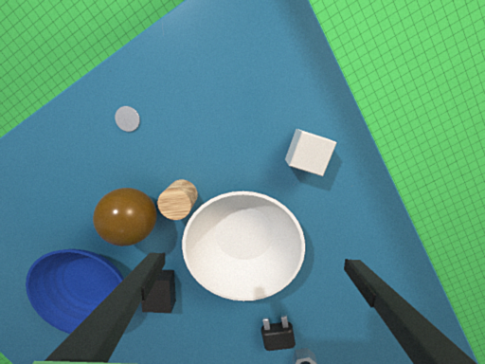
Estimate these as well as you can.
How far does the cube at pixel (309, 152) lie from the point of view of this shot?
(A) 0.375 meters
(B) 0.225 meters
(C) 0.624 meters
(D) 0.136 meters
(B)
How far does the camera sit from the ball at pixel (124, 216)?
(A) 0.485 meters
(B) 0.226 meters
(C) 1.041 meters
(B)
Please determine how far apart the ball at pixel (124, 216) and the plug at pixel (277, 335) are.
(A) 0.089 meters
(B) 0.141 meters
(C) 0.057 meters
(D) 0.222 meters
(D)
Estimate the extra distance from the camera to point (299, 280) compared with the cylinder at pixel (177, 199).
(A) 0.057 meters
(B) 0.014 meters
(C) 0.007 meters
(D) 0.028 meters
(A)
